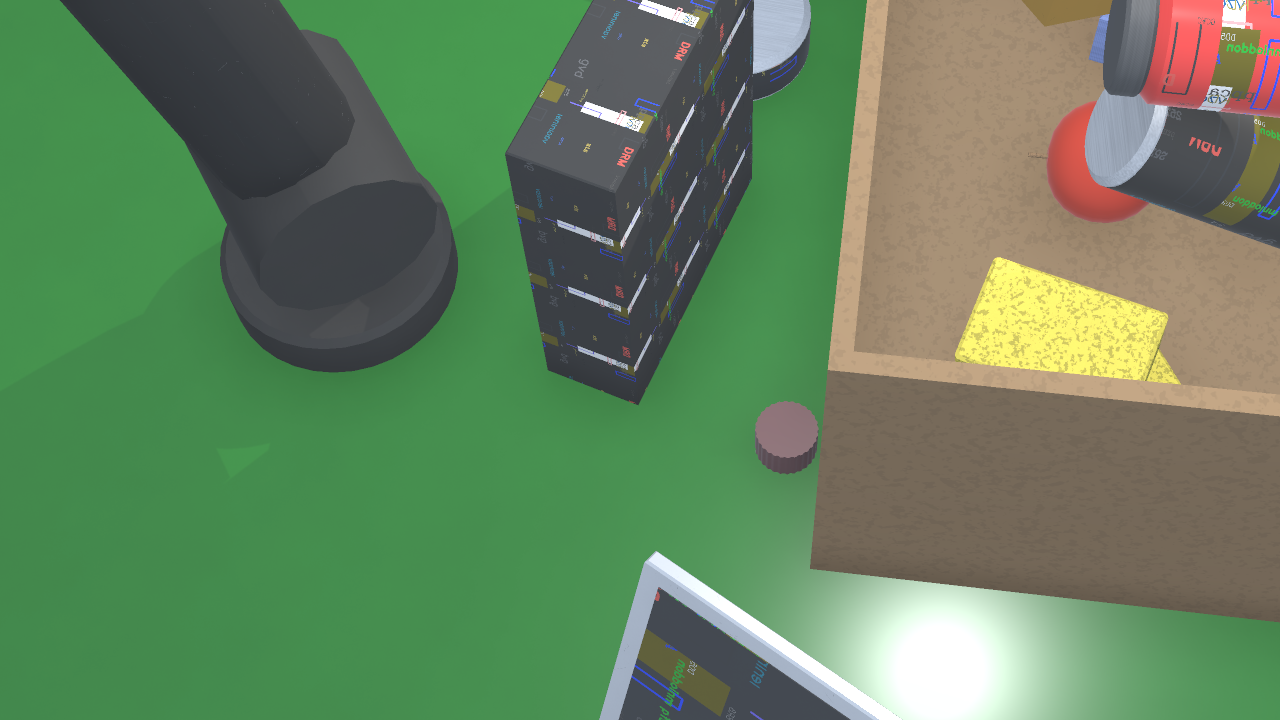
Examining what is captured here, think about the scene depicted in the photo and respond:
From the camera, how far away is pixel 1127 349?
3.006 ft

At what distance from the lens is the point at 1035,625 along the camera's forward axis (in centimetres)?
93.2

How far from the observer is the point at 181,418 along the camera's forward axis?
1007 millimetres

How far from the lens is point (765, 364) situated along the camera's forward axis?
1006 mm

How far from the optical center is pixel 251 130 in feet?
2.770

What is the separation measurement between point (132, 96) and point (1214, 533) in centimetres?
65.7

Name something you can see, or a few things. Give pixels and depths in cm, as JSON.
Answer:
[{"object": "sponge", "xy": [1058, 326], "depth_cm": 92.5}]

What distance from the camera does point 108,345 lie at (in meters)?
1.030

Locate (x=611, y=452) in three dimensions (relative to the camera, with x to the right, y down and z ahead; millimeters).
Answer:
(-15, 48, 986)

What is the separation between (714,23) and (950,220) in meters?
0.233

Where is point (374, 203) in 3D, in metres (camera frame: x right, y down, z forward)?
(-0.128, -0.076, 0.910)

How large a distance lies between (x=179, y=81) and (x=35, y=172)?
323 mm

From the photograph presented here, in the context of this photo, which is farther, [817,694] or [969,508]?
[969,508]

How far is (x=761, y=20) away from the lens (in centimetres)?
106.7

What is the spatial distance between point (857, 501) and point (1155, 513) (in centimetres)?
13.2

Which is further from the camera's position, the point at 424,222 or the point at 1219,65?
the point at 424,222

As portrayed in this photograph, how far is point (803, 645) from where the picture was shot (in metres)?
0.933
